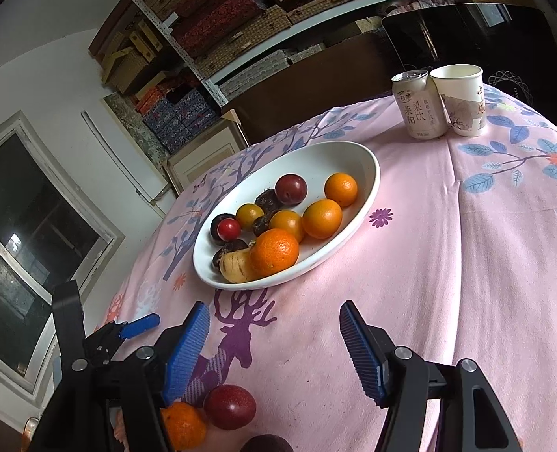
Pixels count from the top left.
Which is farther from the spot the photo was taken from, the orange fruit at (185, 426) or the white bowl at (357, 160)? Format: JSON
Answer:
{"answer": "white bowl"}
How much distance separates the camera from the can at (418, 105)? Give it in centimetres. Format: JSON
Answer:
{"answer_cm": 24.2}
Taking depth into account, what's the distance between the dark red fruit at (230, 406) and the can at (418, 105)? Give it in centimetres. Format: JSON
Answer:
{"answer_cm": 36.6}
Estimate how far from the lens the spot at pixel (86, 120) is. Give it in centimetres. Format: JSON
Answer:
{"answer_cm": 107.7}
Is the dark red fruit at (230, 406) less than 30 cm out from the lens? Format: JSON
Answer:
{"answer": true}
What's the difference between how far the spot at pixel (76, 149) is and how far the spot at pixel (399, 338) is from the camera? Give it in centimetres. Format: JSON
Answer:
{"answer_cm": 89.8}
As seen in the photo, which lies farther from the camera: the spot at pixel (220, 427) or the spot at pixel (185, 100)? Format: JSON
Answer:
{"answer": "spot at pixel (185, 100)"}
